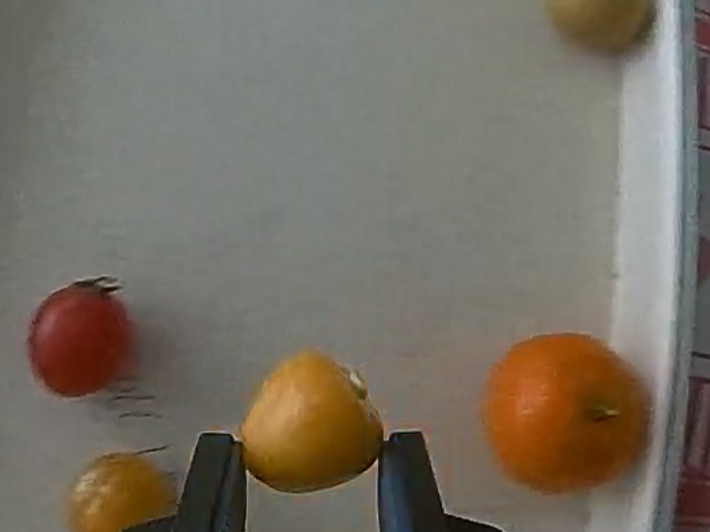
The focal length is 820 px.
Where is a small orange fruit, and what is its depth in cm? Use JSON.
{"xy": [116, 499], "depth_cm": 17.0}
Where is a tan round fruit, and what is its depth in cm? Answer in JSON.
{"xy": [597, 1], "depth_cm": 20.8}
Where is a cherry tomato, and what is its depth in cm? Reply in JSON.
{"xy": [80, 337], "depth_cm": 17.5}
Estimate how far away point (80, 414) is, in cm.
19.1
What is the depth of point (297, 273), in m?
0.204
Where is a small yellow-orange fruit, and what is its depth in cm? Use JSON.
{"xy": [312, 439], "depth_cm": 11.5}
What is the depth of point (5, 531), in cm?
18.3
